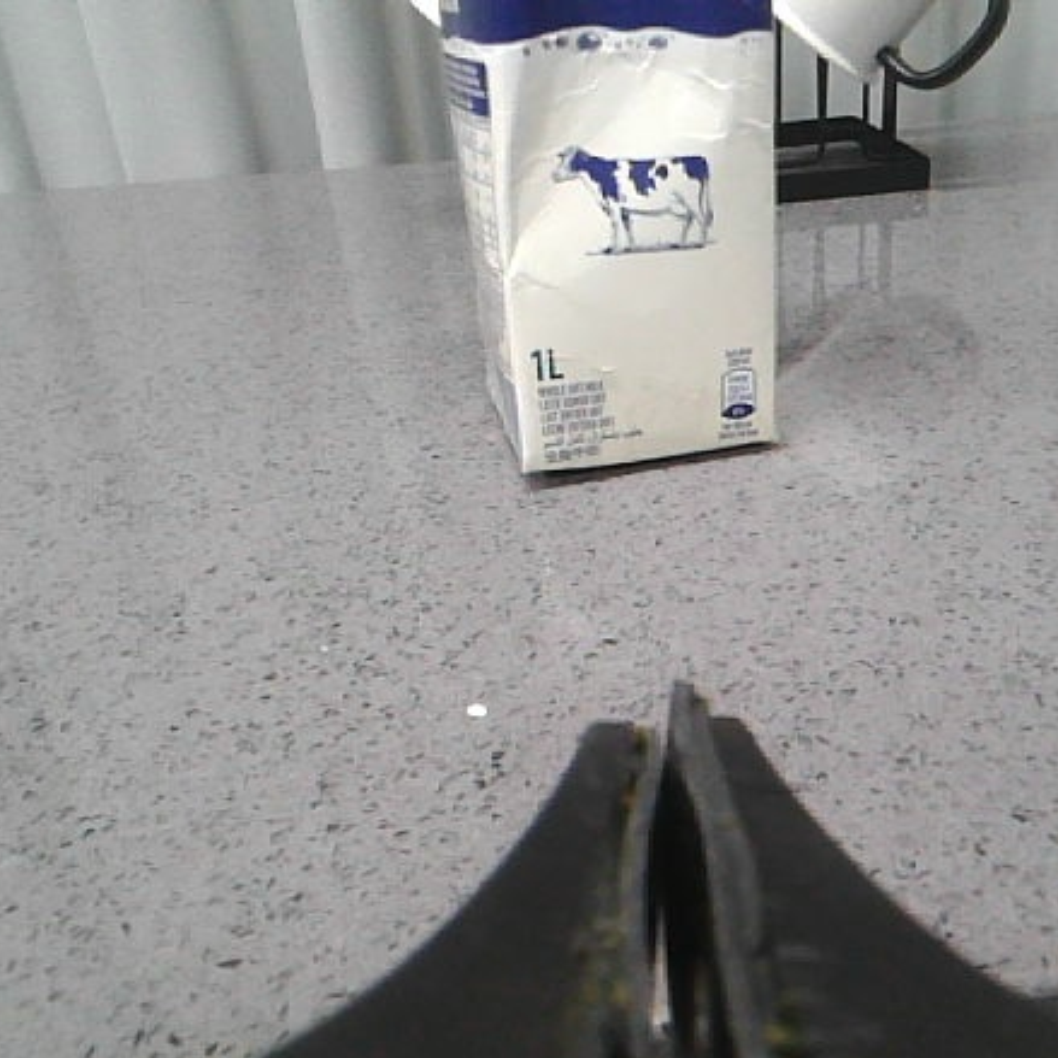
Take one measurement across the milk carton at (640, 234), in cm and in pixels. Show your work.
Physical size ≈ 8.0 cm
Edges: (470, 236), (771, 233)
Apparent size = √((771 − 470)² + (236 − 233)²) = 301 px
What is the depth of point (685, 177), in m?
0.292
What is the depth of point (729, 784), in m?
0.102
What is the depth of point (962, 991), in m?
0.069
